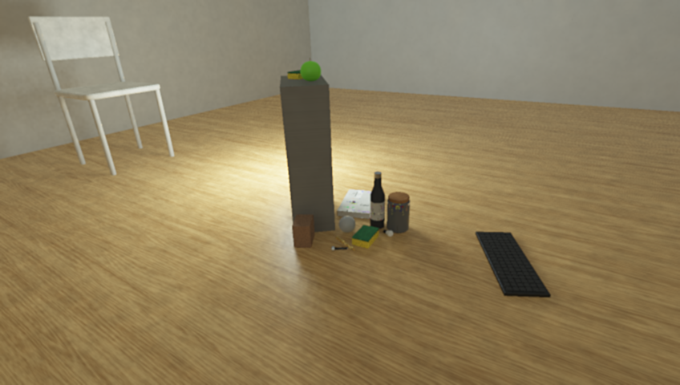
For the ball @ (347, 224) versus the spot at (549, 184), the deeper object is the spot at (549, 184).
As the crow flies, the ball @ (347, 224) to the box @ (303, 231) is 0.18 m.
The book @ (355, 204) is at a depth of 1.62 m.
